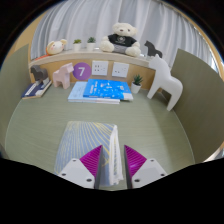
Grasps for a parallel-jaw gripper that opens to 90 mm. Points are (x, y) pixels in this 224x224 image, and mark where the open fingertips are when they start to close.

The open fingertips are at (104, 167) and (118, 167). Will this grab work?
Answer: Yes

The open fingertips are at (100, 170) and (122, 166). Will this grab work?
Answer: Yes

